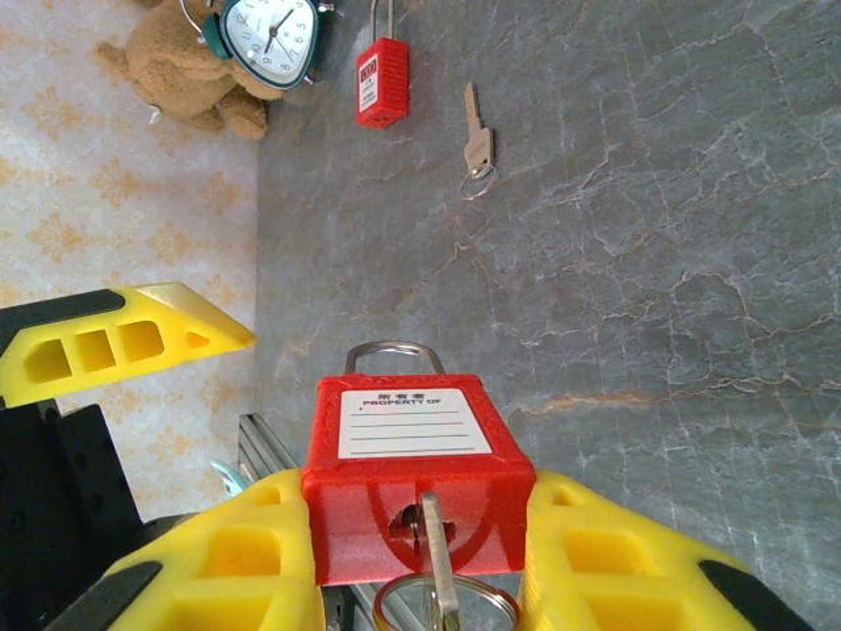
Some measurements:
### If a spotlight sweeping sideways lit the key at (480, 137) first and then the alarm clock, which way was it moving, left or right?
left

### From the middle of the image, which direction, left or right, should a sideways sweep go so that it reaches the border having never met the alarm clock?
right

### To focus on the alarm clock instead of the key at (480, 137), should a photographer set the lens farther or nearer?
farther

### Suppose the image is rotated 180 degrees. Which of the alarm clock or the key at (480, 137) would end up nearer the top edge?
the key

